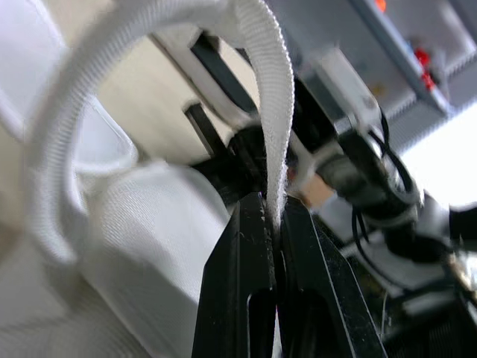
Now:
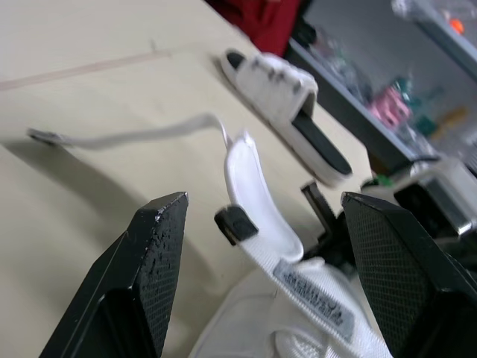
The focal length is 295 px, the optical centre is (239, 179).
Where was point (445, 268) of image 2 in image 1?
on the gripper
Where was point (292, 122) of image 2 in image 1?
[191, 49]
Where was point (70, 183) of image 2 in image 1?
out of view
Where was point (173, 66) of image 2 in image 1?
out of view
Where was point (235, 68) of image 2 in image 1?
out of view
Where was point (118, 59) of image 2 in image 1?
out of view
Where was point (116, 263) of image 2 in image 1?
on the gripper
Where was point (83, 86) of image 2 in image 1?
out of view
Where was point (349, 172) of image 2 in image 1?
[254, 113]
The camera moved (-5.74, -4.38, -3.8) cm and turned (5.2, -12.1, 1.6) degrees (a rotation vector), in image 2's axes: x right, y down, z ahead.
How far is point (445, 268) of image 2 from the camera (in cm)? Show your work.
In image 1: it moves with the camera, so can't triangulate
Estimated depth ≈ 6.0 cm
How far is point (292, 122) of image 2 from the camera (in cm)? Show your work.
In image 1: (191, 49)
Lens distortion: small
With the camera's turn undone = (191, 49) rotated by (-5.2, 12.1, -1.6) degrees = (251, 82)
Shift in x = 251 - 292 = -41 px
Pixels from centre = 251 - 239 = 12 px
Depth = (focal length × move right - pixels from centre × move ahead) / shift = (295 × (-5.74) - 12 × (-3.8)) / (-41) = (-1693.3 - (-45.6)) / (-41) = -1647.7 / (-41) = 40.2 cm
